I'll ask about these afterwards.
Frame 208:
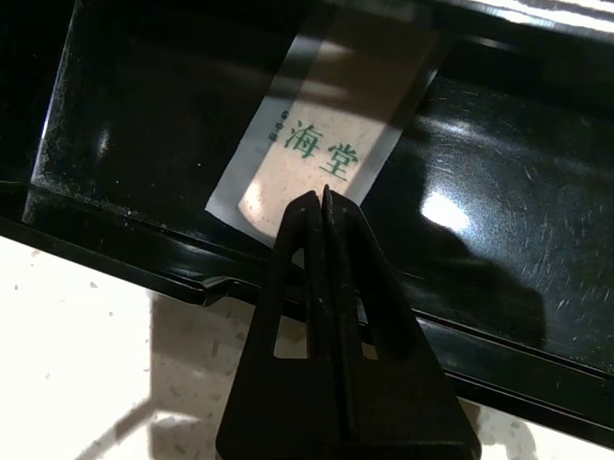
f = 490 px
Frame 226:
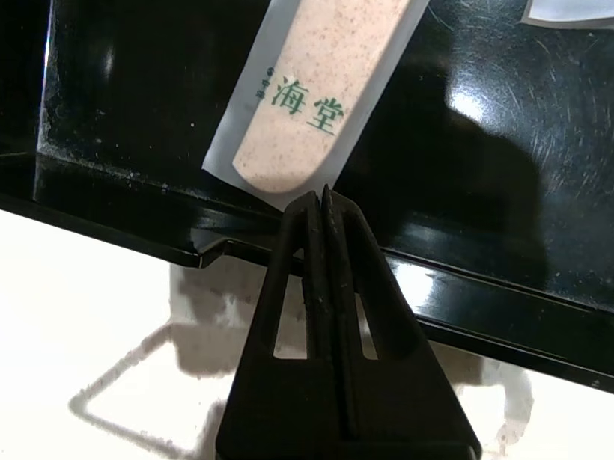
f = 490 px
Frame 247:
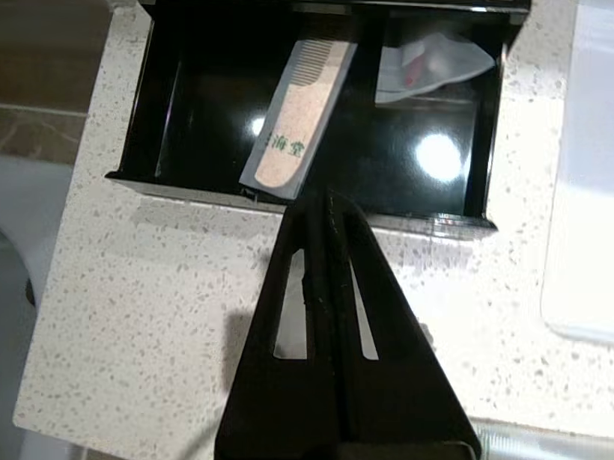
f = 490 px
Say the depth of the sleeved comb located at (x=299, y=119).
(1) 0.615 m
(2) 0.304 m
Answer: 2
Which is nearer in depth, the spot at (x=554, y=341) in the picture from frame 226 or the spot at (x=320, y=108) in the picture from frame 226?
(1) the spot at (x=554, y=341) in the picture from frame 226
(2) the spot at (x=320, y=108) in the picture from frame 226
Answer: 1
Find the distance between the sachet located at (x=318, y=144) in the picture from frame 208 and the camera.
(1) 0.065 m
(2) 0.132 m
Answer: 2
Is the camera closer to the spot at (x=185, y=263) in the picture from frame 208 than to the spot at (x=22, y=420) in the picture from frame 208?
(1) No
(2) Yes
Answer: 2
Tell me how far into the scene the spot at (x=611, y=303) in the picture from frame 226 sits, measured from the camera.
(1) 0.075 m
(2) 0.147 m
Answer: 2
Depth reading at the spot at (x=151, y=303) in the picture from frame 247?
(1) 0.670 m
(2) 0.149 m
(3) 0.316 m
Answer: 3
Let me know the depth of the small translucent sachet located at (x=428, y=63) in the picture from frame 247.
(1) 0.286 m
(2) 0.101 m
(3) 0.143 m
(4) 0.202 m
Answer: 1
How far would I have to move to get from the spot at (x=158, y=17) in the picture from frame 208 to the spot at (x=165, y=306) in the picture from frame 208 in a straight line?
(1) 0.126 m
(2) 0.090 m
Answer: 2
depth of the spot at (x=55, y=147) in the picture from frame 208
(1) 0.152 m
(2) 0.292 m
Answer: 1
